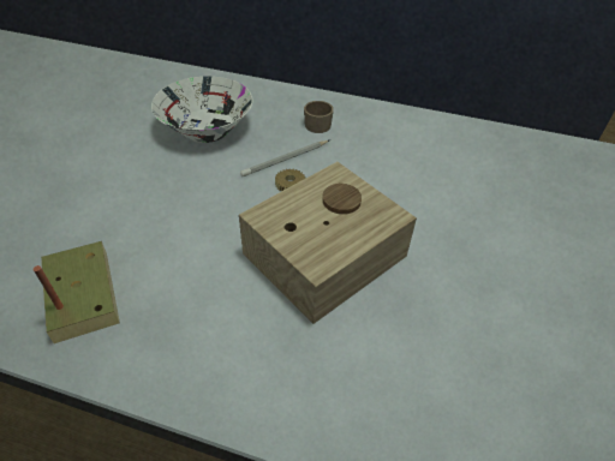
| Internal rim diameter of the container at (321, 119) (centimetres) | 3 |
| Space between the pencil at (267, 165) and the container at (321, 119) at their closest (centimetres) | 2 |
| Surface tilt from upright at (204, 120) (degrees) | 90 |
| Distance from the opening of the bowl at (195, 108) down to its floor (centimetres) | 3 |
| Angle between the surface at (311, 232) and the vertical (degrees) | 90 |
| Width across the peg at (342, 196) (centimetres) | 4 |
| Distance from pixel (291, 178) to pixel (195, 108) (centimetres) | 19 |
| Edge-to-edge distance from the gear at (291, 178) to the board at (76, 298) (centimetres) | 20 |
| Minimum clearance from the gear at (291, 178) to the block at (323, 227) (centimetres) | 4 |
